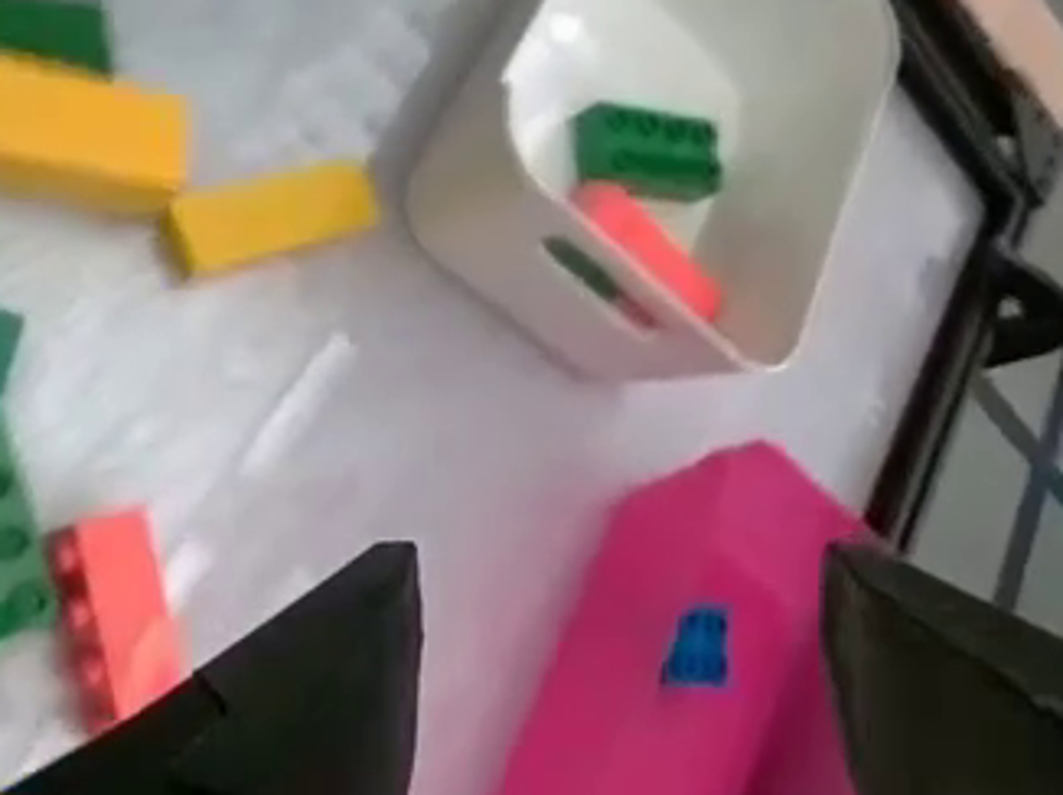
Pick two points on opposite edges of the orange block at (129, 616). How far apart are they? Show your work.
Real size ≈ 3.0 cm
Endpoints: (65, 633), (169, 606)
Apparent size = √((169 - 65)² + (633 - 606)²) = 107 px
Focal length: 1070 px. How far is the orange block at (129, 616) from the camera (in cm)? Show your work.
Depth = focal length × real size / apparent size = 1070 × 3.0 / 107 = 30.0 cm
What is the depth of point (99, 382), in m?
0.321
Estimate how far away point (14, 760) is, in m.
0.292
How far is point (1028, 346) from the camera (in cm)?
60.6
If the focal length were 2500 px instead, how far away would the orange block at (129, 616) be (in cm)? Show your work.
Depth = focal length × real size / apparent size = 2500 × 3.0 / 107 = 70.1 cm
